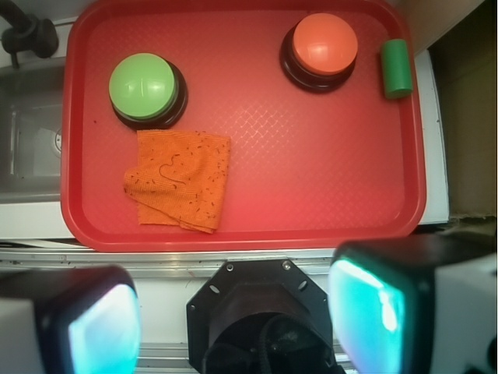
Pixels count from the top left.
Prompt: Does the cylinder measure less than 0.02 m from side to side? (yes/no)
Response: no

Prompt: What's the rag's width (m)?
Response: 0.100 m

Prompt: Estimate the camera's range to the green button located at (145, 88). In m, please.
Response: 0.256 m

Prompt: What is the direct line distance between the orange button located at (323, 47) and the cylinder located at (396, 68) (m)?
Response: 0.093 m

